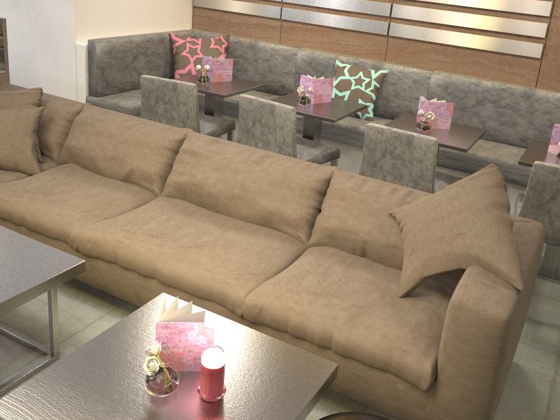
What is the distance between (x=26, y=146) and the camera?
302 centimetres

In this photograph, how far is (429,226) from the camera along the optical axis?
6.99 feet

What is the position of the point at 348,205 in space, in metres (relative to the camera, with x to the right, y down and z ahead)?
(0.28, -0.02, 2.44)

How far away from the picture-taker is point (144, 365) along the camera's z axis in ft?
5.23

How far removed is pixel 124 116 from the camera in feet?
10.6

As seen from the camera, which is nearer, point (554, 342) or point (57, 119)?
point (554, 342)

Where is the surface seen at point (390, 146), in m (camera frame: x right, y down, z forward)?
(0.55, -0.32, 2.98)

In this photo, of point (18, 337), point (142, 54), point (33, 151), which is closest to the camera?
point (18, 337)

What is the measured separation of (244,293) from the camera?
2190mm

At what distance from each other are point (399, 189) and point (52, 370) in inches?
59.3

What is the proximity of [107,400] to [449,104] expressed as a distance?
98.7 inches

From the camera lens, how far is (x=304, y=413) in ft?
5.41

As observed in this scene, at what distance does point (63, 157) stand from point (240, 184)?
108cm

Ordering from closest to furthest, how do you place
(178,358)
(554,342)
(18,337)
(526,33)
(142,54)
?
1. (178,358)
2. (18,337)
3. (554,342)
4. (526,33)
5. (142,54)

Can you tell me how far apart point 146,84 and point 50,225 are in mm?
1299

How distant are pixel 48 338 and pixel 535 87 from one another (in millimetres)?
3181

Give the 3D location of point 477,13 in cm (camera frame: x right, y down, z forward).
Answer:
(134, -133, 393)

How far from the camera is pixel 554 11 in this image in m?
3.70

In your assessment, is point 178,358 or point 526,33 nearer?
point 178,358

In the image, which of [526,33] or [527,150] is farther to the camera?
[526,33]

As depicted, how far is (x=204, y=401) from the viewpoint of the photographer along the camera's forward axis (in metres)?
1.63

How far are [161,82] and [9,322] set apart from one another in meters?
1.62

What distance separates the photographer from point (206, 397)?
163cm
